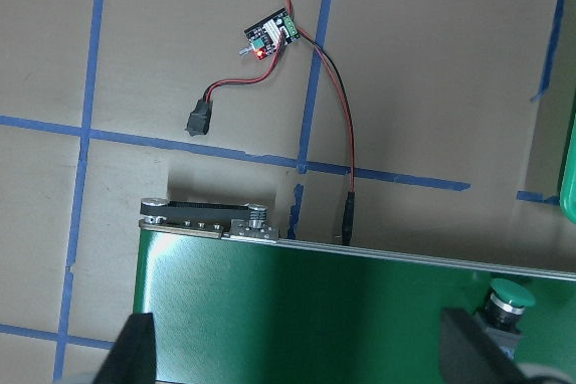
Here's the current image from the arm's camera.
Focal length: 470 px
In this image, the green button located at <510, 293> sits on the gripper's right.
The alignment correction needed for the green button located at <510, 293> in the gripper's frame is 0.21 meters right and 0.10 meters down.
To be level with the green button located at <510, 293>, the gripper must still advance 0.25 meters.
